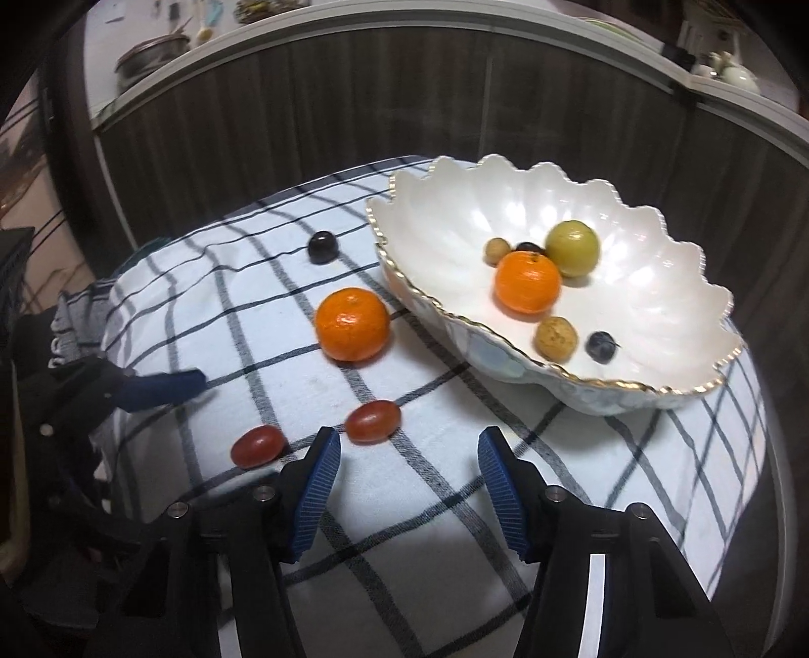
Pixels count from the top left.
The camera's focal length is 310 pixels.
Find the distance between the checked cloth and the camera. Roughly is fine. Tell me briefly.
Roughly 129 millimetres from the viewpoint.
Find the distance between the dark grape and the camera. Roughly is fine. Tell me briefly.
Roughly 238 millimetres from the viewpoint.
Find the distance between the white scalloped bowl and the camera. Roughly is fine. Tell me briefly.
Roughly 205 millimetres from the viewpoint.
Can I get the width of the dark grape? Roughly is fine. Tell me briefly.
About 27 millimetres.
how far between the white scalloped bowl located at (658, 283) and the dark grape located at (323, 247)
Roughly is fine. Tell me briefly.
roughly 291 millimetres
